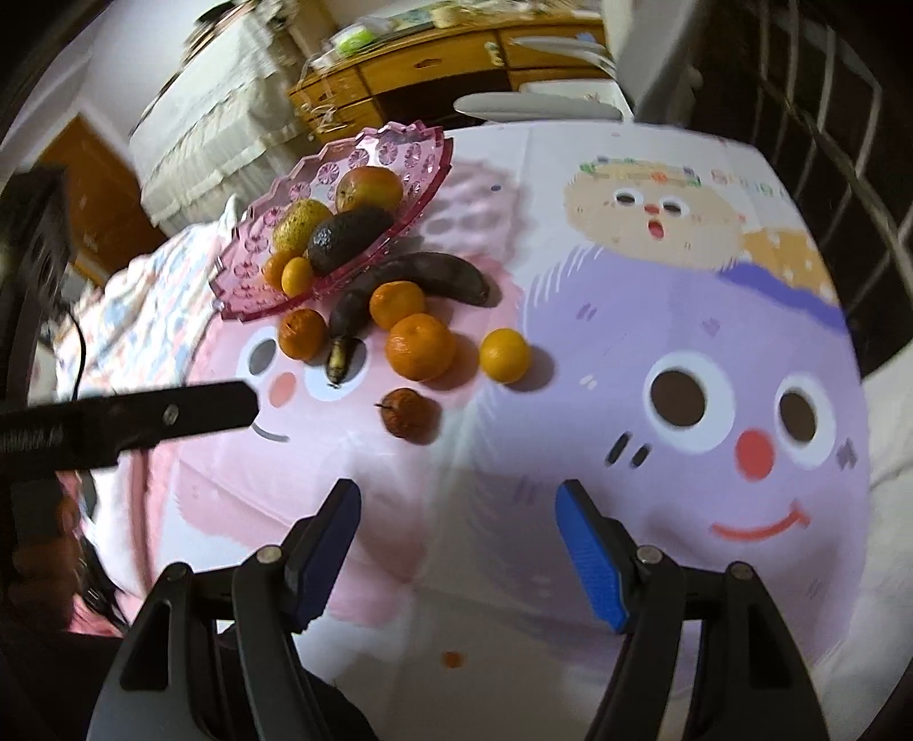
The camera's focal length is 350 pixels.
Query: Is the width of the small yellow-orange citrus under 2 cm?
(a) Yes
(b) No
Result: (b) No
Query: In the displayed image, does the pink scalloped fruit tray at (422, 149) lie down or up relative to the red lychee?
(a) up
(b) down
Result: (a) up
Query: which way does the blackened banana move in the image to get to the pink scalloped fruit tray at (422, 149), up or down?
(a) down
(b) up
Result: (b) up
